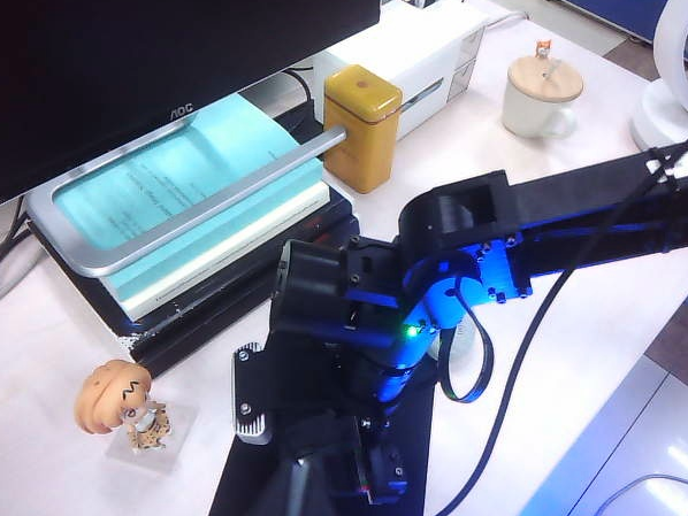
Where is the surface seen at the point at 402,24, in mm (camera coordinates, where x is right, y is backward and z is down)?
(80, -720, -320)

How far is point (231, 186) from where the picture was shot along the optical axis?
1.789 ft

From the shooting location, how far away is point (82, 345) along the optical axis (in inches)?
21.32

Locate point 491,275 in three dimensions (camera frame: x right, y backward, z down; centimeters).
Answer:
(8.0, -28.1, 0.9)

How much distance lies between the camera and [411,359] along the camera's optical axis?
0.352 metres

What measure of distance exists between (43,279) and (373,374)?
42.3 cm

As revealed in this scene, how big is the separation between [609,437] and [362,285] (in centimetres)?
119.7

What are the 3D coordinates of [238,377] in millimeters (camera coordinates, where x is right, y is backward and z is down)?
(-78, -390, 89)

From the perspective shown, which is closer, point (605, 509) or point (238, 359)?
point (238, 359)

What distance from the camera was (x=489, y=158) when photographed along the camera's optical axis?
29.35 inches

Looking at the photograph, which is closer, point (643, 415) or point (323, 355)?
point (323, 355)

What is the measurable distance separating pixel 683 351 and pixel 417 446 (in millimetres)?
1246

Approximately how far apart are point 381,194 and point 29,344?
0.436 meters

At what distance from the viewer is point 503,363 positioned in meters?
0.549

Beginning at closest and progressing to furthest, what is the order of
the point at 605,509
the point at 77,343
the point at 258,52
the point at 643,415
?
the point at 258,52 → the point at 77,343 → the point at 605,509 → the point at 643,415

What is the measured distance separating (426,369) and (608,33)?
296.2 centimetres

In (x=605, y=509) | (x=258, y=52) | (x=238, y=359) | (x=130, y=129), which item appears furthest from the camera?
(x=605, y=509)

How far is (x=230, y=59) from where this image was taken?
0.483m

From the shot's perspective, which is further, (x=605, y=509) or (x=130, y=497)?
(x=605, y=509)

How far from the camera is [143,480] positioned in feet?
1.523

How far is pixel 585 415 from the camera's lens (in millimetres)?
517

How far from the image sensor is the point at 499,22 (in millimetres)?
976

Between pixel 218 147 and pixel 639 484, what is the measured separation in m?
1.189
